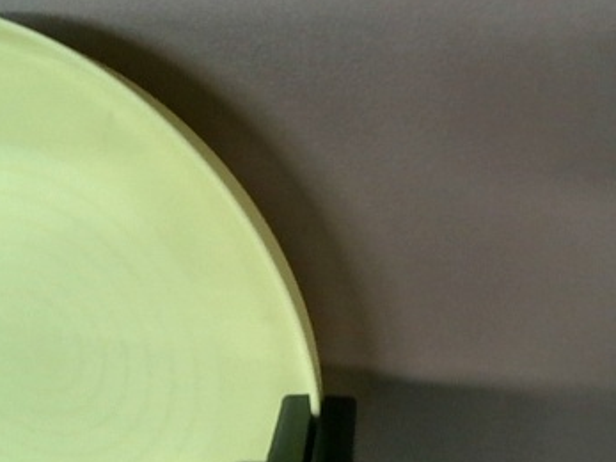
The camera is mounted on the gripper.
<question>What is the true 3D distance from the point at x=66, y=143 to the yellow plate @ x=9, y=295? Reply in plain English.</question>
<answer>Estimated: 51mm.</answer>
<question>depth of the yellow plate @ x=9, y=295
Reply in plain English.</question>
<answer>Roughly 188mm from the viewpoint.</answer>
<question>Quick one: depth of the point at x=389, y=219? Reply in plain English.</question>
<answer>147mm.</answer>
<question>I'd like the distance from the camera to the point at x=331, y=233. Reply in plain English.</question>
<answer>Depth: 153mm.</answer>
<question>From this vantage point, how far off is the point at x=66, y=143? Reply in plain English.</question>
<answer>Approximately 162mm.</answer>
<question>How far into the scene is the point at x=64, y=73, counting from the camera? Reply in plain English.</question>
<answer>154mm, roughly.</answer>
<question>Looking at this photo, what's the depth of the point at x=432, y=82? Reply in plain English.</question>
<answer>The point at x=432, y=82 sits about 133mm away.</answer>
